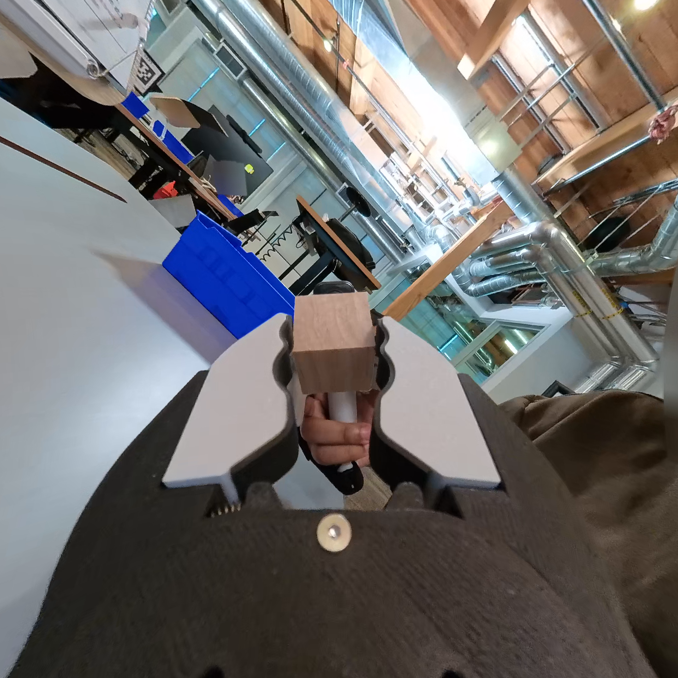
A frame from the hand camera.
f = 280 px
1. What's the distance to pixel [210, 409] from the camera position? (in m) Leave out the unit.
0.079
2. What is the distance between the camera and pixel [263, 387]? (in m) Leave out the unit.
0.086
3. Taking 2 m as the threshold, is pixel [458, 221] beyond it from the camera?
yep
4. Which is at less depth: pixel [44, 219] or pixel [585, 309]?
pixel [44, 219]
5. Tell me which of pixel [345, 313] and pixel [633, 357] is more distant from the lens.
pixel [633, 357]
6. Compute the norm of the vector from pixel [44, 219] to pixel [345, 313]. (in m) Leave out the unit.
0.353
